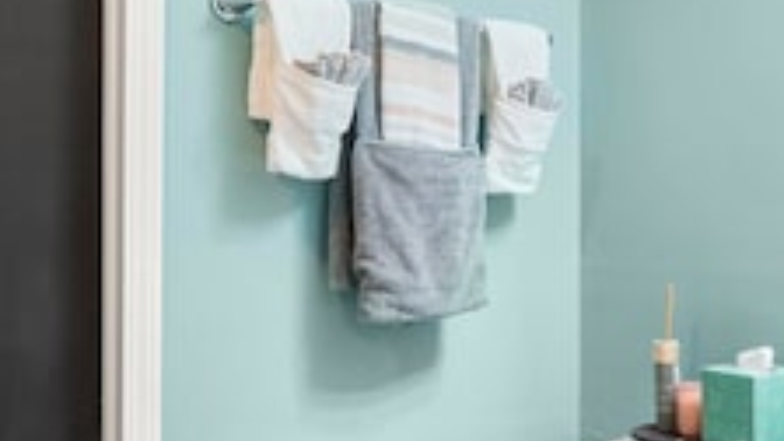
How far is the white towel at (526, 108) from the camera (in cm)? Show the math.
Opposite edges: (520, 21), (522, 196)
True span ≈ 33.3 cm
Apparent span = √((522 − 520)² + (196 − 21)²) = 175 px
Focal length ≈ 950 px
Distance from the camera = focal length × true span / apparent span = 950 × 33.3 / 175 = 180.8 cm
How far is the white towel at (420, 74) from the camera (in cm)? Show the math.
Opposite edges: (421, 1), (424, 147)
True span ≈ 25.3 cm
Apparent span = √((424 − 421)² + (147 − 1)²) = 146 px
Distance from the camera = focal length × true span / apparent span = 950 × 25.3 / 146 = 164.6 cm
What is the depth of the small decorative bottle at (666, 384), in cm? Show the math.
Opposite edges: (664, 337), (669, 432)
True span ≈ 16.8 cm
Apparent span = √((669 − 664)² + (432 − 337)²) = 95 px
Distance from the camera = focal length × true span / apparent span = 950 × 16.8 / 95 = 168.0 cm
